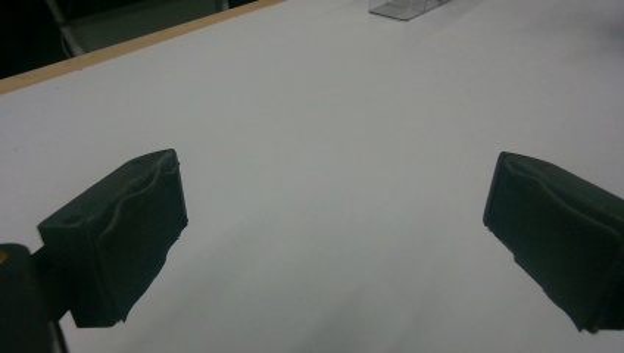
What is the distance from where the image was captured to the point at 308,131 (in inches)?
9.14

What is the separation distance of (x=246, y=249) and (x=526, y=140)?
0.643ft

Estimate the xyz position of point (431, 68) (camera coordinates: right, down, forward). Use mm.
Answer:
(113, -102, 299)

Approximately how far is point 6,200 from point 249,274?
0.535ft

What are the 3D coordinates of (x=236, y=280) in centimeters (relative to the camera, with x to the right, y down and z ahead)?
(-3.5, 4.8, 14.8)

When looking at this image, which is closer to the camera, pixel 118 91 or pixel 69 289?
pixel 69 289

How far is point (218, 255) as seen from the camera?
0.158 metres

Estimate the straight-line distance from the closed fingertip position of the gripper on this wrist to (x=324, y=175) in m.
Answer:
0.090

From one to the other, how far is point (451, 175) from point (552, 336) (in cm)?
9.4

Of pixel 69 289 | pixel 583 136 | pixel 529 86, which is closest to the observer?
pixel 69 289

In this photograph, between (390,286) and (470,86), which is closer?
(390,286)

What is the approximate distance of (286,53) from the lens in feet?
1.107

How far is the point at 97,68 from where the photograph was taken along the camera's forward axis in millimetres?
331

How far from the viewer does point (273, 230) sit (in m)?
0.168

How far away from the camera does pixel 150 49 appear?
1.193ft

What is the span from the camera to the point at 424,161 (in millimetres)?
204

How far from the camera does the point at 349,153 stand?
0.212 metres

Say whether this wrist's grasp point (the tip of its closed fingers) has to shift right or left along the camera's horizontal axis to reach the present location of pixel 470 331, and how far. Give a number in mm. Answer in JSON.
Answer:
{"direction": "right", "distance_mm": 59}

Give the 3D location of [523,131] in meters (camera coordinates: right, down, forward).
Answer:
(0.148, -0.032, 0.222)

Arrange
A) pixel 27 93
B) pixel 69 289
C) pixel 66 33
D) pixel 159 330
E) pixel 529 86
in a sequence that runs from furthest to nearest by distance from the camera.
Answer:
pixel 66 33
pixel 27 93
pixel 529 86
pixel 159 330
pixel 69 289

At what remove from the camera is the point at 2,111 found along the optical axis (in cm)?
27.2

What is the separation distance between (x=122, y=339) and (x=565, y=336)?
6.98 inches

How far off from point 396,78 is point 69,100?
291 millimetres

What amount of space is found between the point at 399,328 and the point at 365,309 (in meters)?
0.015

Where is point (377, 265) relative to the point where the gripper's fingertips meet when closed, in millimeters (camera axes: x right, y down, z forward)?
(26, 46, 43)

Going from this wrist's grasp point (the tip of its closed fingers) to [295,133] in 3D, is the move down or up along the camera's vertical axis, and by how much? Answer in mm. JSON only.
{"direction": "up", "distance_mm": 27}

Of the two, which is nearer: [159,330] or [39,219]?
[159,330]
